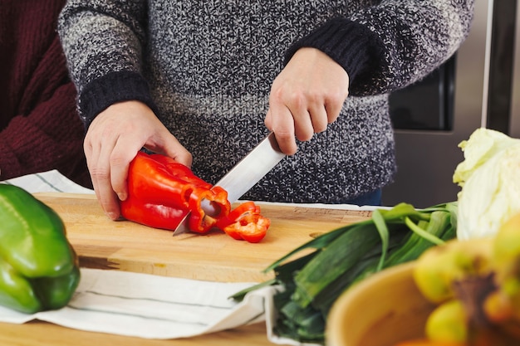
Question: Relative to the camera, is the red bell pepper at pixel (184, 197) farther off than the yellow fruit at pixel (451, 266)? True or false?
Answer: True.

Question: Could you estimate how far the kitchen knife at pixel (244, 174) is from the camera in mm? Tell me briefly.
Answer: Maybe 1141 millimeters.

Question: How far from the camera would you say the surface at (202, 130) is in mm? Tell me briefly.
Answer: Its depth is about 1319 millimeters.

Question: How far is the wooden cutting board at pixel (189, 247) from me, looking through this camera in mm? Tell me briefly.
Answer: 1064 millimeters, roughly.

